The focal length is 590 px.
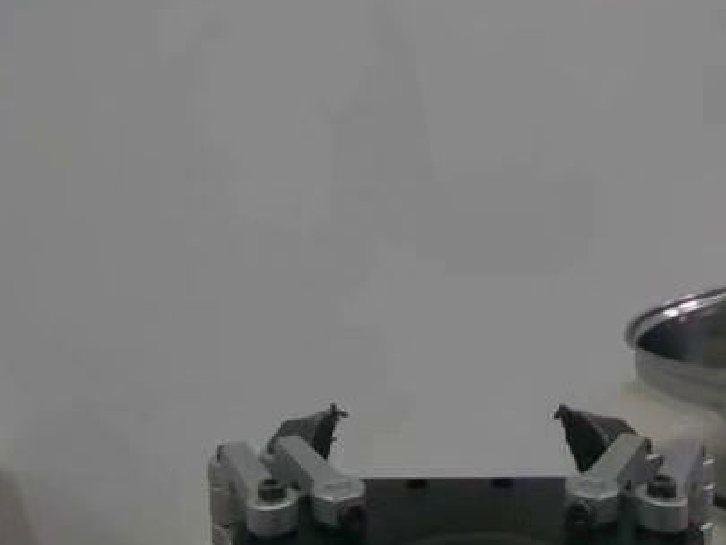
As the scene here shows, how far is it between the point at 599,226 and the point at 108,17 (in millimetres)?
562

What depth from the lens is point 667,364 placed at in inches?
12.22

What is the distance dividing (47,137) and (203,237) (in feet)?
0.61

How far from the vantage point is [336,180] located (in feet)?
2.11

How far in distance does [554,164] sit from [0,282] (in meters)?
0.61

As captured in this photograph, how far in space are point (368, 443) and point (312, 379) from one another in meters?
0.10

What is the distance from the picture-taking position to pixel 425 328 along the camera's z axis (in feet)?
2.17

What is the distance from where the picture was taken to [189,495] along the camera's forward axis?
2.276 ft

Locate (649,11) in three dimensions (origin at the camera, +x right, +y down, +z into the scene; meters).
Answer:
(0.308, -0.280, 0.608)

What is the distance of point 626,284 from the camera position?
651mm

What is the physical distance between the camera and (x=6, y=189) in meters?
0.65

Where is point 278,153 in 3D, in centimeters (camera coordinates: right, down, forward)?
(-8.8, -12.6, 64.0)

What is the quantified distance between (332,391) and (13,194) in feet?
1.30

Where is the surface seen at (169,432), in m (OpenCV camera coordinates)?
(-0.217, 0.181, 0.683)

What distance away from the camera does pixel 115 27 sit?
2.056ft

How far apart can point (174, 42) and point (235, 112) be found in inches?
3.58

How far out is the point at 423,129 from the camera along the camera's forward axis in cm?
63.4

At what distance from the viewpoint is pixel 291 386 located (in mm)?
674
